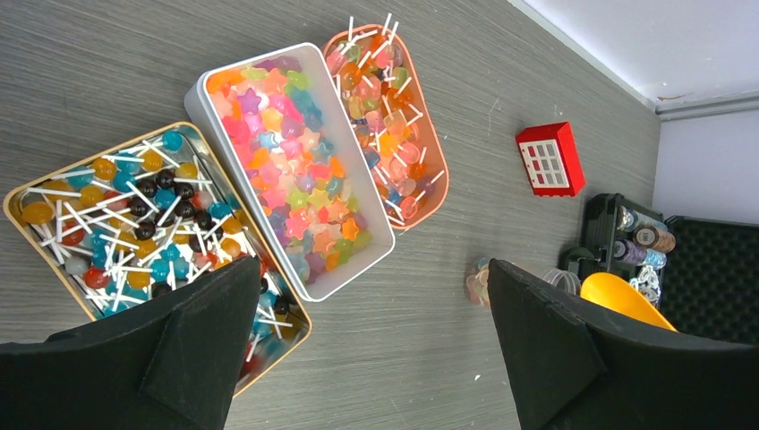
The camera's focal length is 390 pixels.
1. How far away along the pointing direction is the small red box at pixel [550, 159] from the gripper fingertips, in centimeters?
Looks like 31.1 centimeters.
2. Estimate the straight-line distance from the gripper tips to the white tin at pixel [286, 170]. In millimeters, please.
215 millimeters in a straight line.
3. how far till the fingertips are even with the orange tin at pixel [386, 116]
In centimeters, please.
24.9 centimeters or so.
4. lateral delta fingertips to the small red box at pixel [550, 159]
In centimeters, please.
My estimate is 23.4 centimeters right.
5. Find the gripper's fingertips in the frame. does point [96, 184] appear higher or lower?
In the frame, point [96, 184] appears higher than the gripper's fingertips.
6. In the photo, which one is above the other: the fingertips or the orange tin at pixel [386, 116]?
The orange tin at pixel [386, 116] appears above the fingertips in the photo.
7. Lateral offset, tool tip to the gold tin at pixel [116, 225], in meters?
Something like 0.179 meters left.
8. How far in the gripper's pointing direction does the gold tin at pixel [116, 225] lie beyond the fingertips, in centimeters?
About 8.4 centimeters, forward only.
